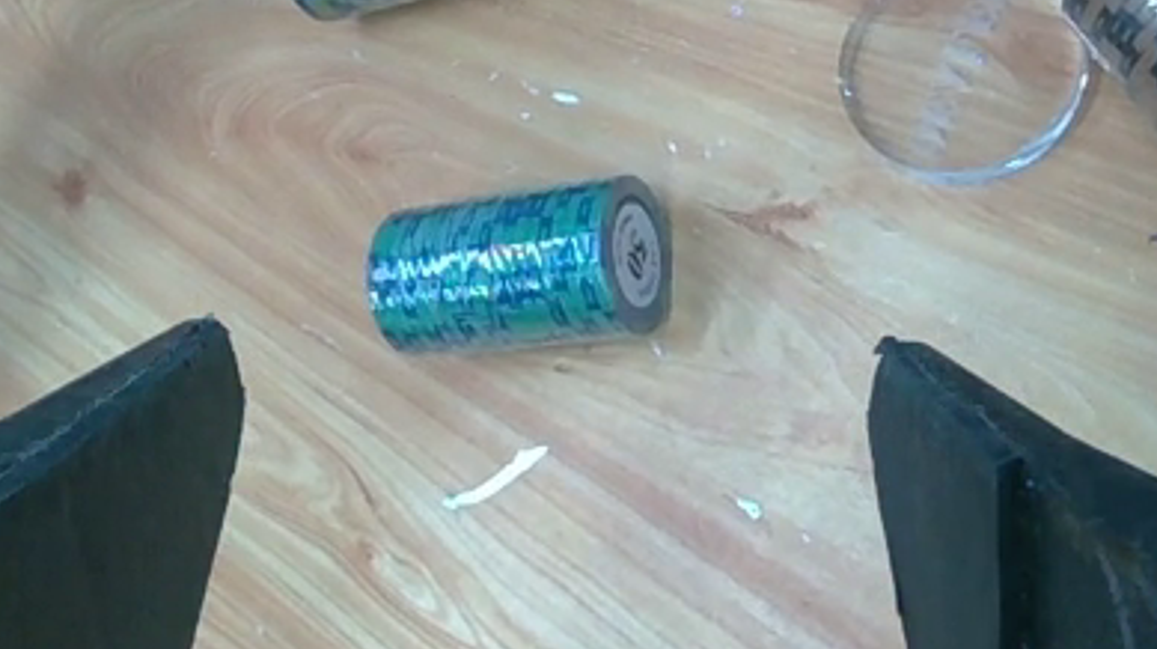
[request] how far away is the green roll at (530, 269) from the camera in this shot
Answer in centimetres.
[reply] 30.4 centimetres.
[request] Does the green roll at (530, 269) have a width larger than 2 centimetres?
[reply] Yep.
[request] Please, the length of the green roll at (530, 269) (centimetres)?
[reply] 7.8 centimetres.
